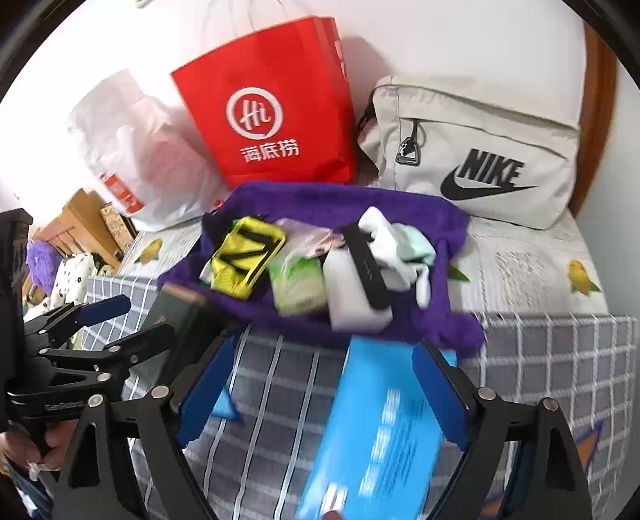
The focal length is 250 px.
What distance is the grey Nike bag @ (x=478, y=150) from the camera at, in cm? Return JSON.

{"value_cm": 24.7}

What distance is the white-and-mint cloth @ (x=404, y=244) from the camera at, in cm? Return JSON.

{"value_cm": 25.5}

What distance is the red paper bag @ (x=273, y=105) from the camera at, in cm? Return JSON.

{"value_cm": 28.8}

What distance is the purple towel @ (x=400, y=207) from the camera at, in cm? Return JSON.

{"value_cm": 32.0}

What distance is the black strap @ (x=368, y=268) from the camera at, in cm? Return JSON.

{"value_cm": 23.9}

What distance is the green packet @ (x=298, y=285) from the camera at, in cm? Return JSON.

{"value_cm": 26.4}

